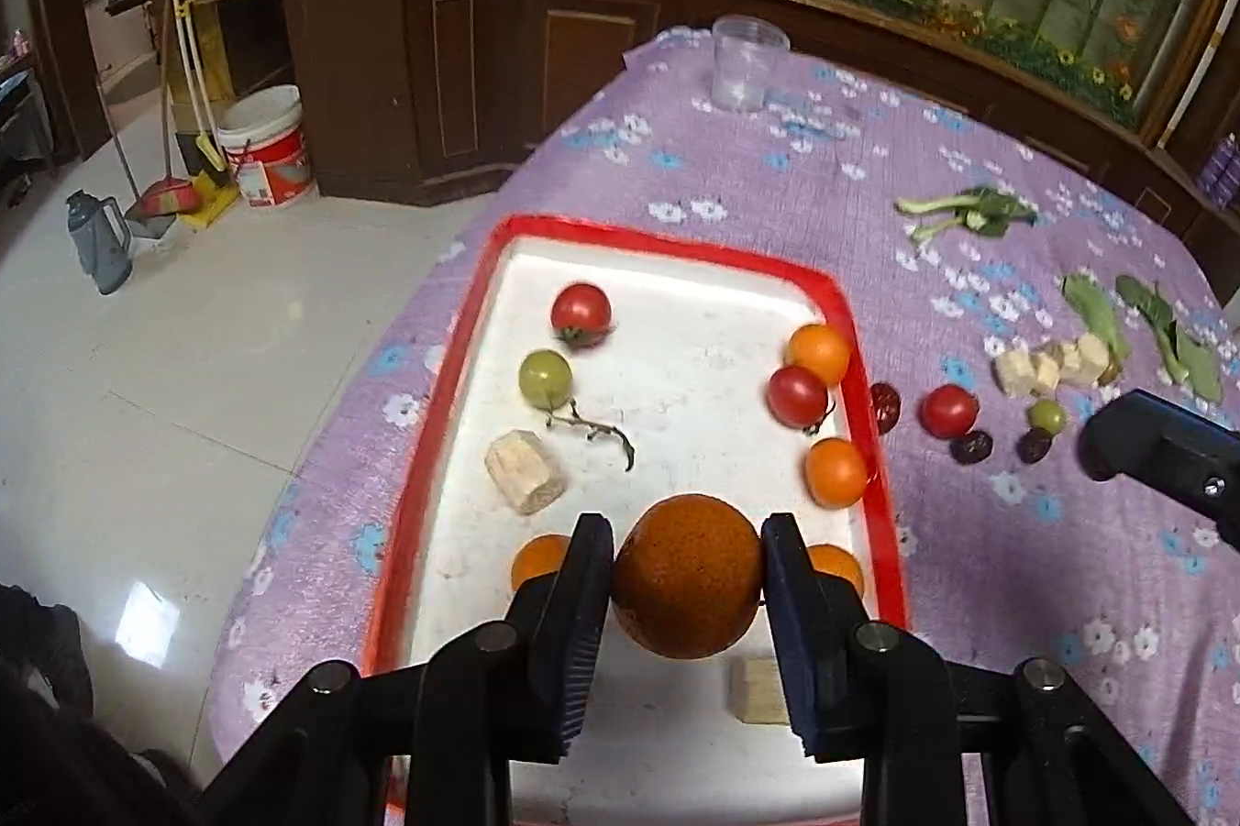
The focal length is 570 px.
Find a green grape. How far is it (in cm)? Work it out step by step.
Pixel: (547, 378)
Edges: (545, 349), (545, 410)
Span in pixels = 410 − 349 = 61 px
Physical span ≈ 2.8 cm
Depth = focal length × physical span ÷ span in pixels = 570 × 2.8 ÷ 61 = 26.2 cm
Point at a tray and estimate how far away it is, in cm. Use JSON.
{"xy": [664, 771], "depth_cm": 17.9}
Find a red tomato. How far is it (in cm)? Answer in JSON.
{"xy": [949, 411], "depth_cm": 29.6}
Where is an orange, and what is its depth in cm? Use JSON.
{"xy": [541, 556], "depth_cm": 19.1}
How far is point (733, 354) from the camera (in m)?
0.313
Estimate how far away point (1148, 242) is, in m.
0.585
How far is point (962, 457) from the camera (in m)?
0.297
